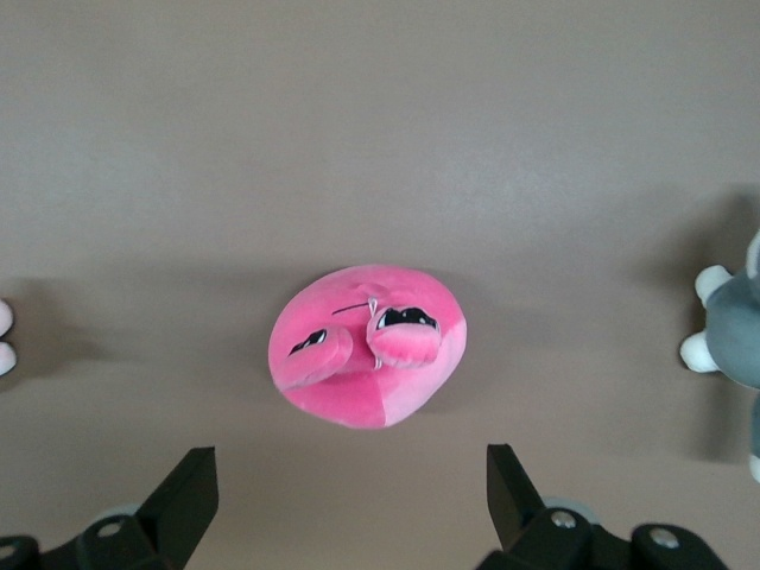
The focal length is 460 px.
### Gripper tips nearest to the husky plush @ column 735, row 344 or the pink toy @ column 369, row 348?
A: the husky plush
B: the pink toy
B

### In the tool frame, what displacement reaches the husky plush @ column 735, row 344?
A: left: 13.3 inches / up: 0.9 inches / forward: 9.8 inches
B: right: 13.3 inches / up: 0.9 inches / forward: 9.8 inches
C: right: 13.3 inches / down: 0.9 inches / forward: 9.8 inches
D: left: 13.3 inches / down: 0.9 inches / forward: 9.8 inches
C

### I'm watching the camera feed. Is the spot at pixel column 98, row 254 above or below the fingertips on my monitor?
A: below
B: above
B

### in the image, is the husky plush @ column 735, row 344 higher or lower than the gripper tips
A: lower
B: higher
B

